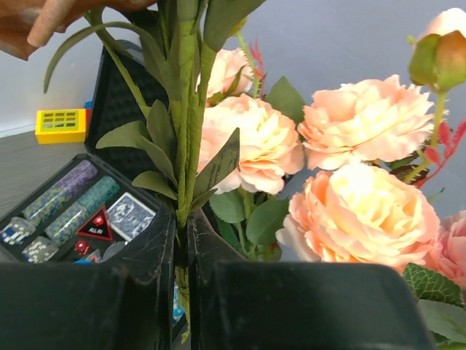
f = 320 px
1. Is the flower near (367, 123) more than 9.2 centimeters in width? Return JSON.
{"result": false}
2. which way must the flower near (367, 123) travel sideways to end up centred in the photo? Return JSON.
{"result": "left"}
